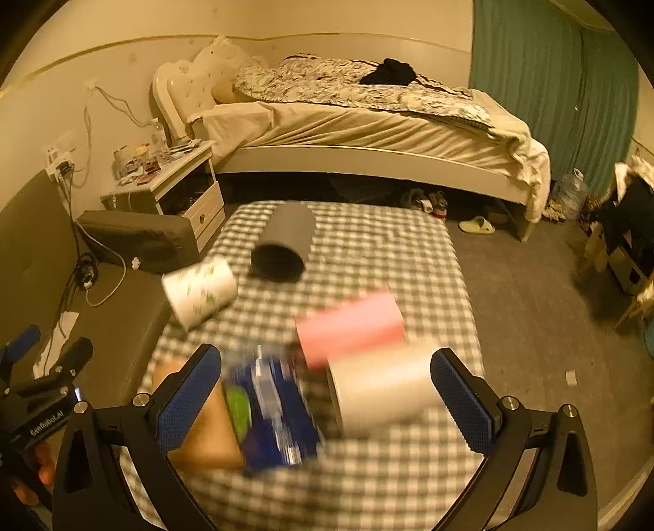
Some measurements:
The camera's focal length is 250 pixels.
table position in the image	(368, 253)
camera range to the spot at (298, 396)	18.0 cm
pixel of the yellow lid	Not in this picture
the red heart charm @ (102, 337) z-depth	Not in the image
camera range to the spot at (446, 171)	102.2 cm
the unmade bed @ (368, 123) camera range	95.8 cm
pale cup pixel	(384, 392)
pink block pixel	(352, 327)
